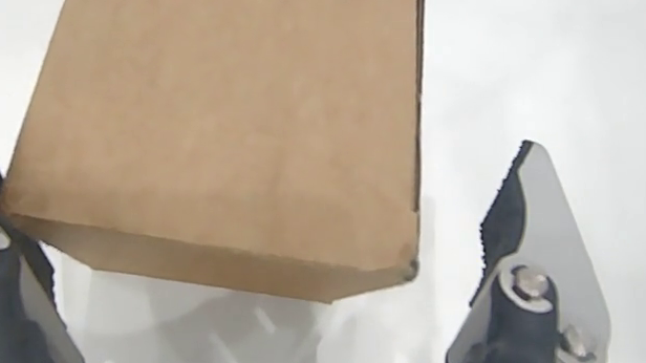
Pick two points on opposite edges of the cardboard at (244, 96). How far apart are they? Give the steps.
Physical size ≈ 8.0 cm
Edge pixels: (53, 32), (417, 154)
Size in the image = √((417 - 53)² + (154 - 32)²) = 384 px
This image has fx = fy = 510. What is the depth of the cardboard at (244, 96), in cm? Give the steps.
Depth = focal length · physical size / size in the image = 510 · 8.0 / 384 = 10.6 cm
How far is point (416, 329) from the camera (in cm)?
16.4
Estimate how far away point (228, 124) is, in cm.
10.0
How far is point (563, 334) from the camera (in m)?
0.080
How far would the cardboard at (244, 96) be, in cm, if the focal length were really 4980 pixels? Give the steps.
Depth = focal length · physical size / size in the image = 4980 · 8.0 / 384 = 103.8 cm
